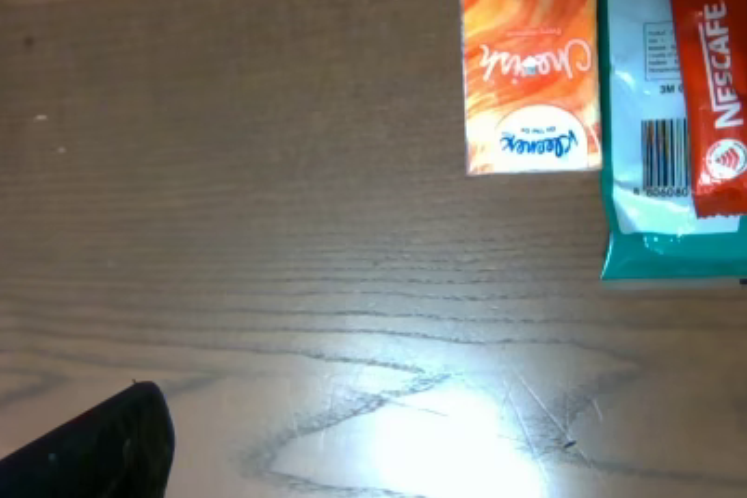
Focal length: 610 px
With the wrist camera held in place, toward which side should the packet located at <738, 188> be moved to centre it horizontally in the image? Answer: left
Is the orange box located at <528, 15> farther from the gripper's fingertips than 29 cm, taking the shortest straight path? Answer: nope
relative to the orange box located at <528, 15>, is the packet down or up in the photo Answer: down
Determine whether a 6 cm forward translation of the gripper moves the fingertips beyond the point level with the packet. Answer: nope
